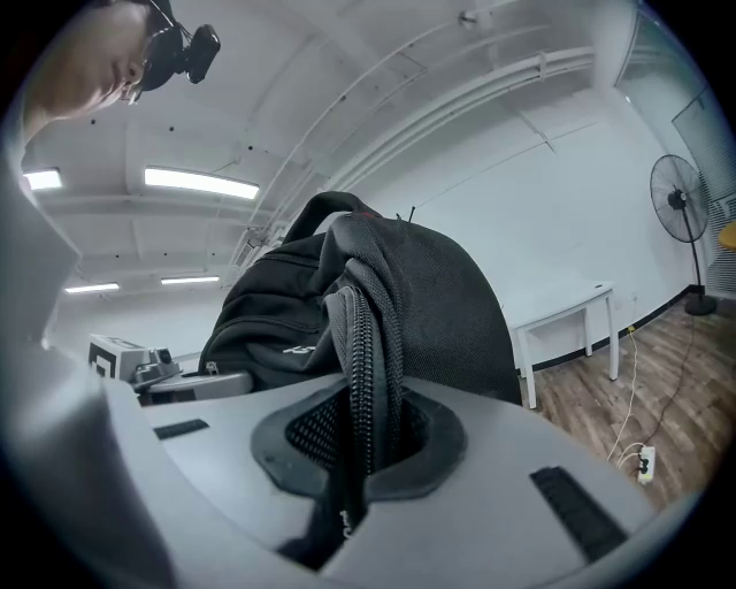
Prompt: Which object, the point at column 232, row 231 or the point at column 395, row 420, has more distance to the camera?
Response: The point at column 232, row 231.

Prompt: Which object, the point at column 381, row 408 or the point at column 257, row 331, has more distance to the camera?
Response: The point at column 257, row 331.

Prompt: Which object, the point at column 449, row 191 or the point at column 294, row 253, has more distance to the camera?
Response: The point at column 449, row 191.

